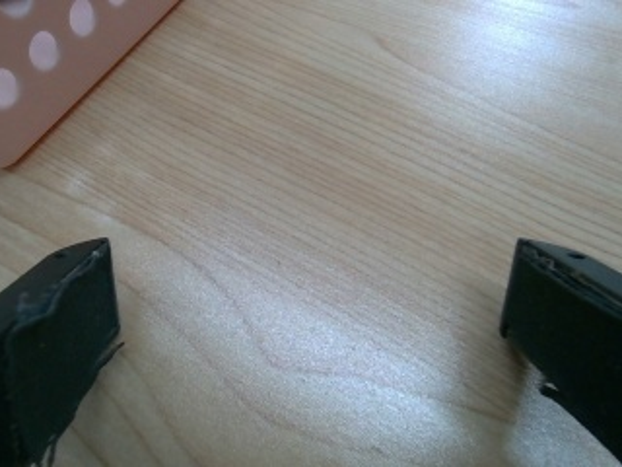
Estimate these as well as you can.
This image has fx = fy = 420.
distance camera to point <607, 35> = 15.3cm.
farther from camera (point <395, 341> vs point <296, 45>) = Point <296, 45>.
sensor-to-perforated basket wall at pixel <6, 78> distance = 9.5cm.
point <98, 61>/point <39, 343> closer to camera = Point <39, 343>.
